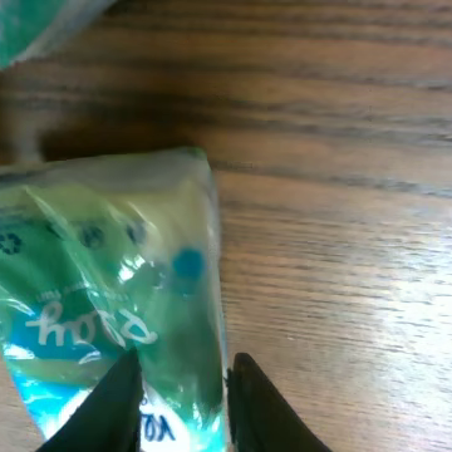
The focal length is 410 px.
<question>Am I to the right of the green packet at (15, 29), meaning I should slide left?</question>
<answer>yes</answer>
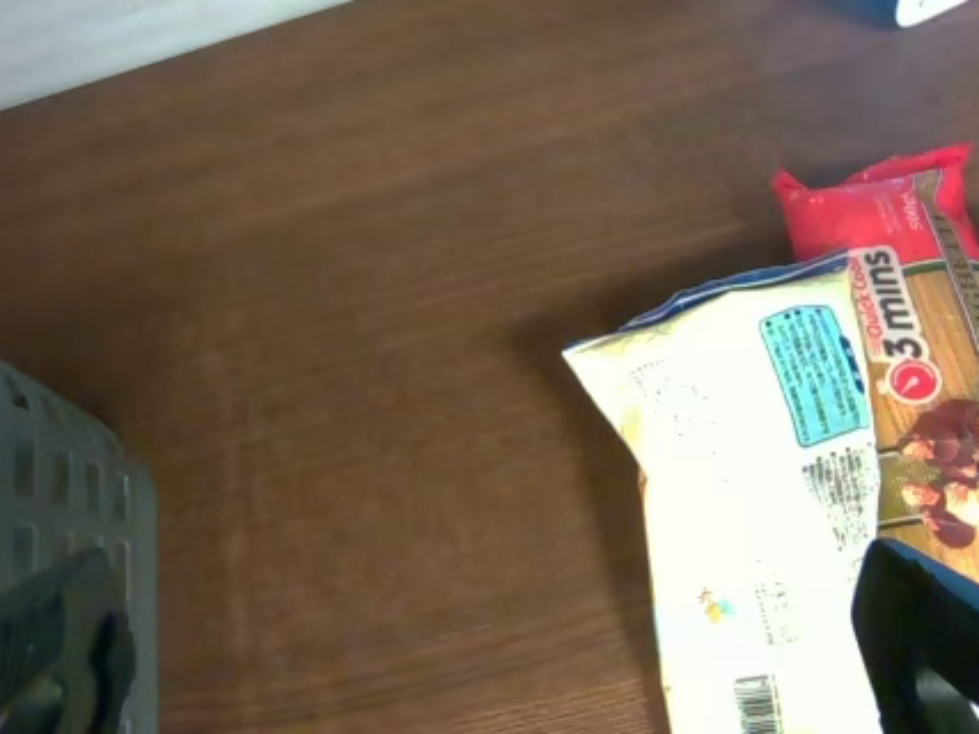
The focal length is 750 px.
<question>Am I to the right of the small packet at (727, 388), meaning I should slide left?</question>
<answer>no</answer>
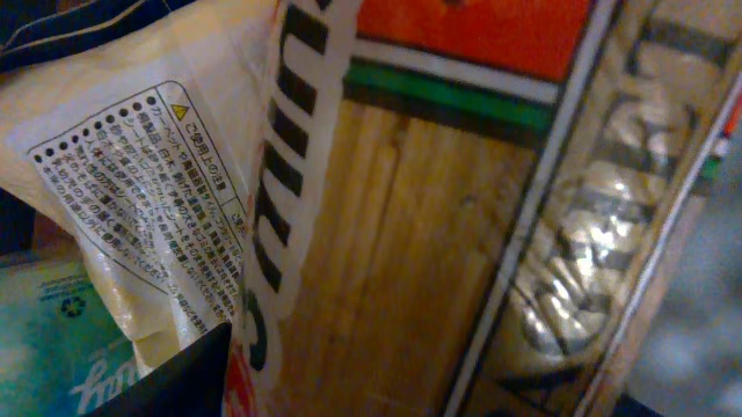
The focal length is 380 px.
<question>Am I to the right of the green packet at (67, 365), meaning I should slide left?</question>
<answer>yes</answer>
